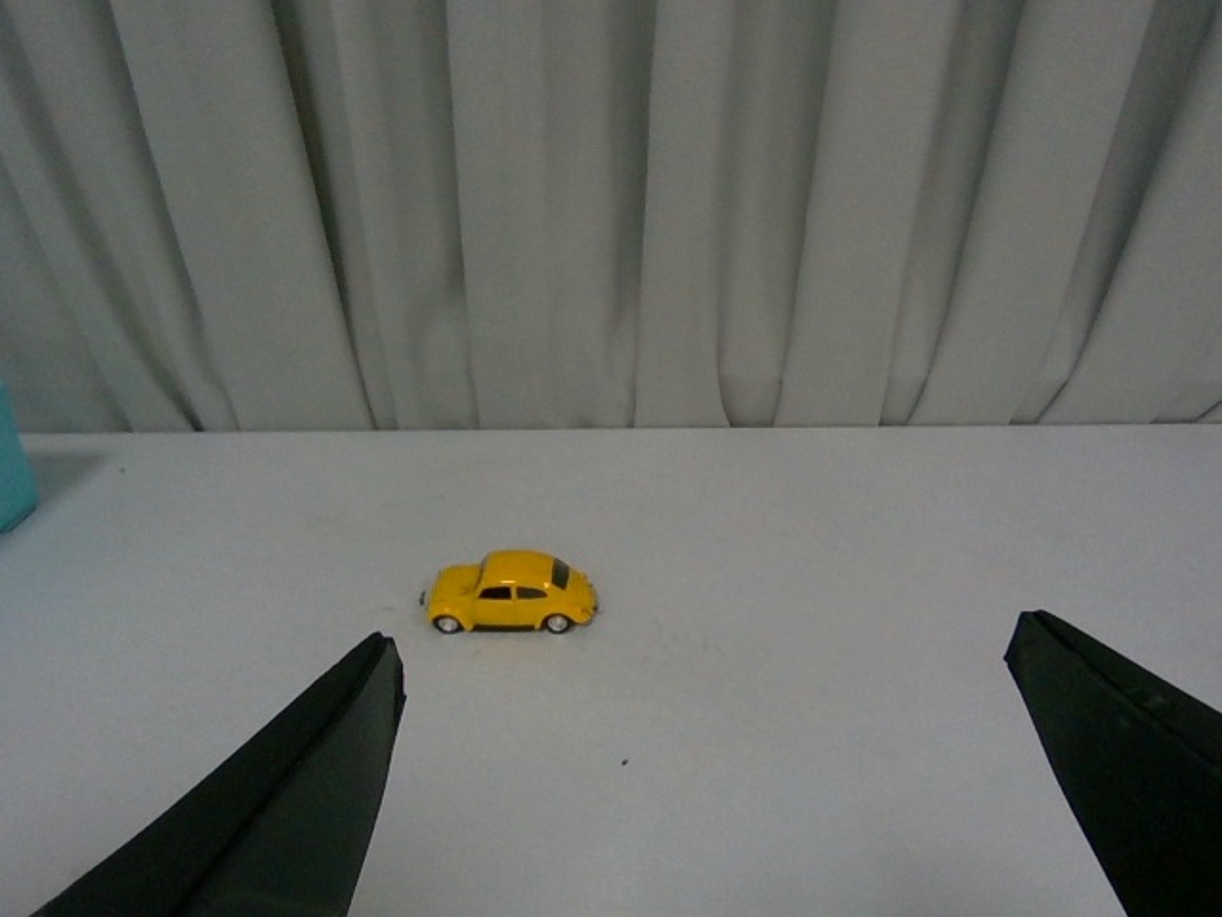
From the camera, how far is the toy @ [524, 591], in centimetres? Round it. 44 cm.
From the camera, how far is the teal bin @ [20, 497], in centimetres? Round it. 56 cm.
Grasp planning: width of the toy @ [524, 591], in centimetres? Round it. 5 cm.
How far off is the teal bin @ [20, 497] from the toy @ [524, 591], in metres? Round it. 0.41 m.
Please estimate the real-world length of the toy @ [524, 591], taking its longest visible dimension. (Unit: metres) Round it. 0.10 m.
